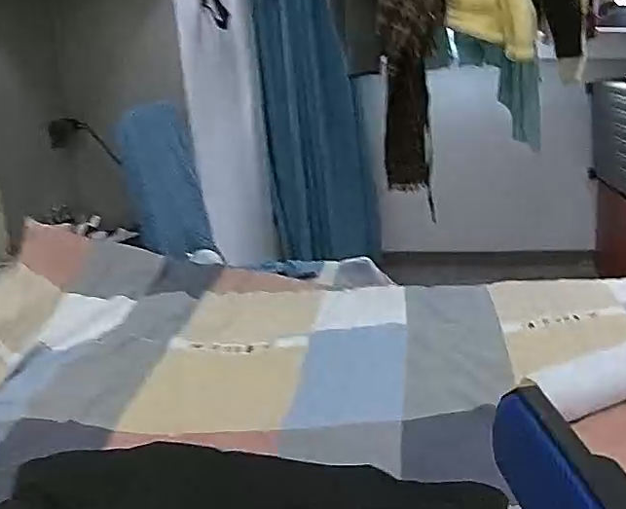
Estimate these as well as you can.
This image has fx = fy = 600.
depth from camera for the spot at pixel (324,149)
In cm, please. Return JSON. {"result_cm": 241.1}
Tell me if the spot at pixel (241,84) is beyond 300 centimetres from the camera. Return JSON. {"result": false}
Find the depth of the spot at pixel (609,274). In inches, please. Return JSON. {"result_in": 87.1}
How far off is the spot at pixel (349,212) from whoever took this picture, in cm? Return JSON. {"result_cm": 250.2}
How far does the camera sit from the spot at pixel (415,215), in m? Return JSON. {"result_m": 2.578}
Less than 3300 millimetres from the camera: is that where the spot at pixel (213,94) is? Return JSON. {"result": true}
